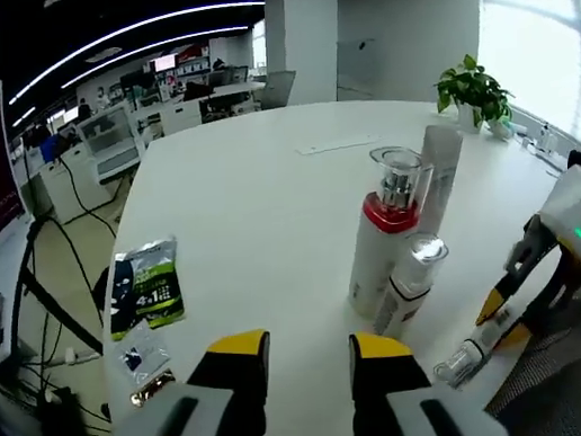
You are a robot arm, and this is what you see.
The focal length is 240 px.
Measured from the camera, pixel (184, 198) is 44.7 centimeters away.
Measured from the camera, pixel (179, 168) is 58.1 centimeters away.
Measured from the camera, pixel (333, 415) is 14.9 centimeters away.
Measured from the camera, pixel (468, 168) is 49.5 centimeters away.
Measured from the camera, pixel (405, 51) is 217.8 centimeters away.
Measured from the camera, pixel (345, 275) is 27.4 centimeters away.
